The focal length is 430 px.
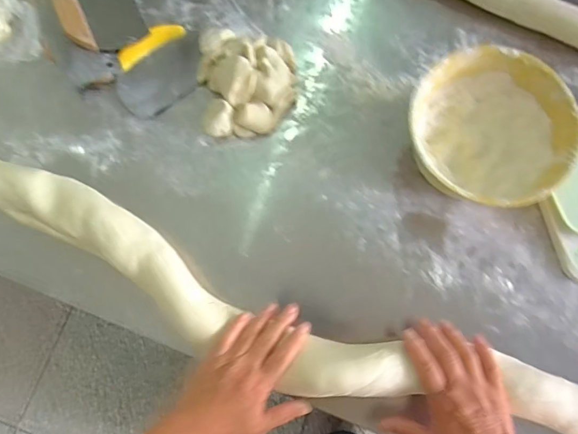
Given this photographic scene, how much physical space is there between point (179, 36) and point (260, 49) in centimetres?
13.9

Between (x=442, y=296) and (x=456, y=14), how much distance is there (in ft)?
1.405

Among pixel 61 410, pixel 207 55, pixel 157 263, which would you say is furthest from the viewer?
pixel 61 410

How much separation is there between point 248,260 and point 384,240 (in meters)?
0.187

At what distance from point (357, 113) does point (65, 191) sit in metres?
0.410

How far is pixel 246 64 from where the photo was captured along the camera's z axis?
23.05 inches

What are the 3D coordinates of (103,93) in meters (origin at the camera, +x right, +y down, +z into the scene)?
(-0.269, -0.180, 0.622)

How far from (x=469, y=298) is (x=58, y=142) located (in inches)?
23.97

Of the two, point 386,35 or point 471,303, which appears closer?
point 471,303

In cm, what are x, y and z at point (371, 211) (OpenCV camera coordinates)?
(11.5, -0.7, 59.2)

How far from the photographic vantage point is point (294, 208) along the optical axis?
1.948 ft

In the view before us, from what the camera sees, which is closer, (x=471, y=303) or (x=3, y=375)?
(x=471, y=303)

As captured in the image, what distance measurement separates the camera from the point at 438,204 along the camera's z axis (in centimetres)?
59.6

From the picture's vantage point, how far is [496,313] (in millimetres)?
561

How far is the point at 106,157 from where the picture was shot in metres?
0.605

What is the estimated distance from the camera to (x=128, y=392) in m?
1.261

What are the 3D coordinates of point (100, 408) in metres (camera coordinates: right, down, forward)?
(-0.549, 0.557, 1.246)

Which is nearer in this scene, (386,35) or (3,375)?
(386,35)

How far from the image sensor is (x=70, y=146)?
0.609 m

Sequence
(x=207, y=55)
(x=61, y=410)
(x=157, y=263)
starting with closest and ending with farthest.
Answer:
(x=157, y=263), (x=207, y=55), (x=61, y=410)

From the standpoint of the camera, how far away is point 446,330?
0.513 metres

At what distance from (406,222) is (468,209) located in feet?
0.292

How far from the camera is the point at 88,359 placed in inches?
49.97
